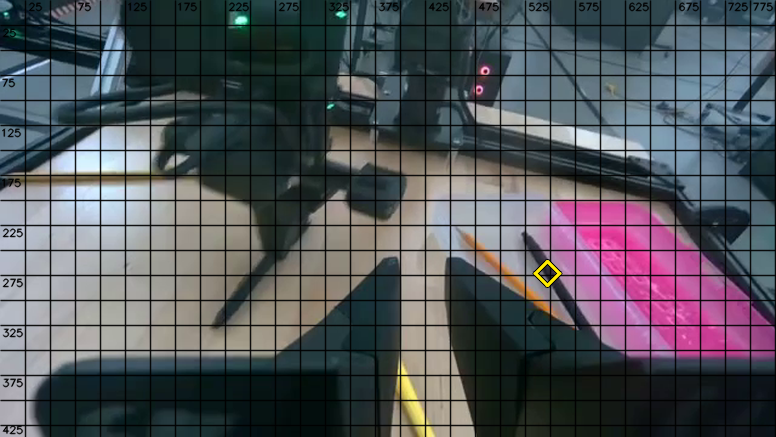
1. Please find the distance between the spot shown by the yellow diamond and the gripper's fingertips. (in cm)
30.3 cm
